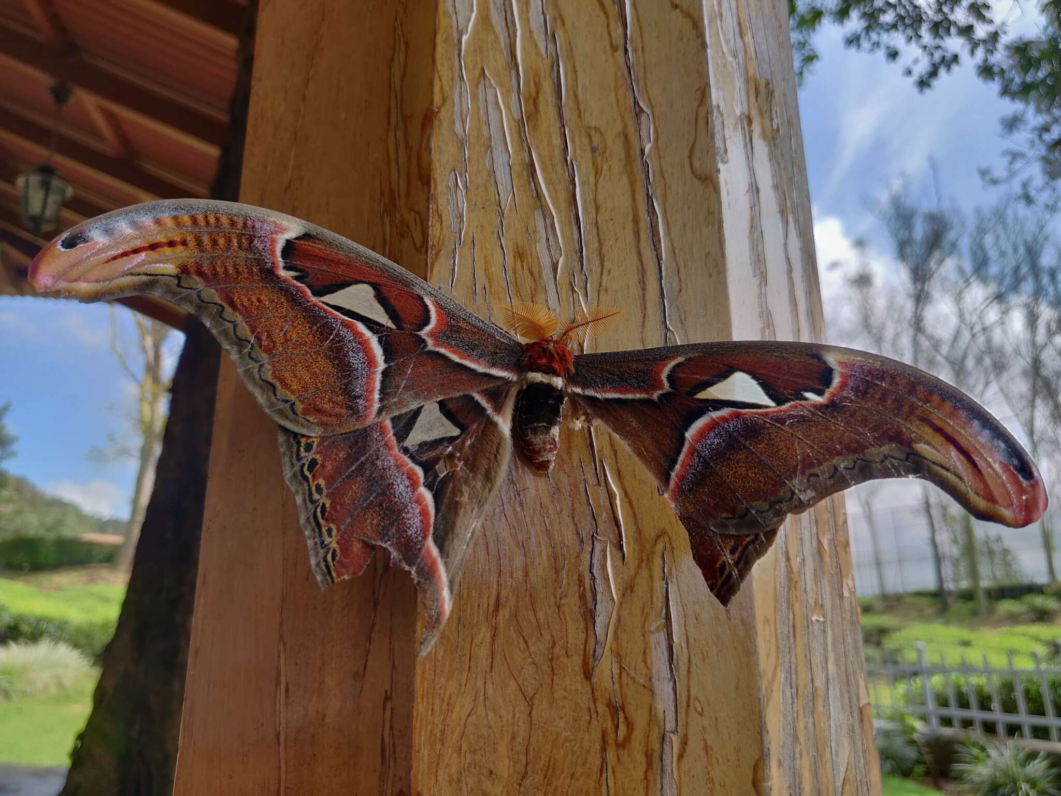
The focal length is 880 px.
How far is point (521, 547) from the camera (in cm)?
20.7
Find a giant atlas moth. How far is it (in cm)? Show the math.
Position in the image: (475, 385)
Opposite edges: (30, 274), (1040, 504)
Span in the image = √((1040 − 30)² + (504 − 274)²) = 1036 px
Actual span ≈ 21.5 cm
Distance from the camera = focal length × actual span ÷ span in the image = 880 × 21.5 ÷ 1036 = 18.3 cm
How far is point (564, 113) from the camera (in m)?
0.241
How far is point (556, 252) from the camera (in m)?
0.227
